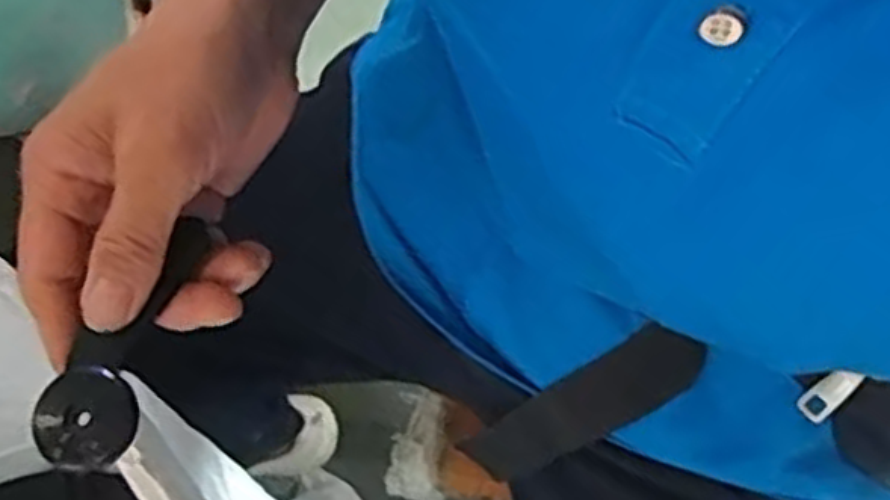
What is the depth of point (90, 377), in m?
0.33
